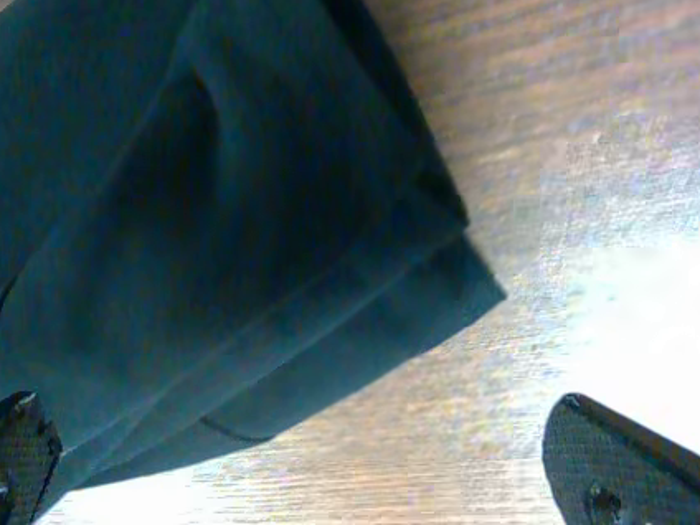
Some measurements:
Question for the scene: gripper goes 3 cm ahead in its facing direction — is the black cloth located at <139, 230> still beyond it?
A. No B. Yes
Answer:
B.
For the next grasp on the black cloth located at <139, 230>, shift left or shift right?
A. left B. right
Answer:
A.
